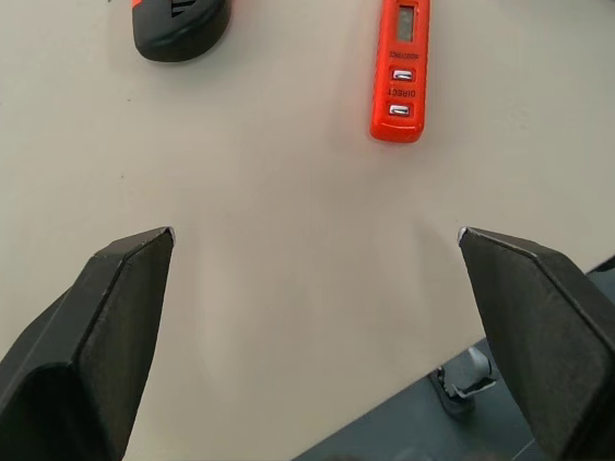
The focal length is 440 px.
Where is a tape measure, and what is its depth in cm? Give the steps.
Location: (404, 39)
Opposite edges: (379, 47), (427, 51)
Span in the image = sqrt((427 - 379)^2 + (51 - 47)^2) = 48 px
Actual span ≈ 1.6 cm
Depth = focal length * actual span / span in the image = 440 * 1.6 / 48 = 14.7 cm
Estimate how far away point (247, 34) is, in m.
0.17
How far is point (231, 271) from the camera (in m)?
0.14
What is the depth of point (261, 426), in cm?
12.9
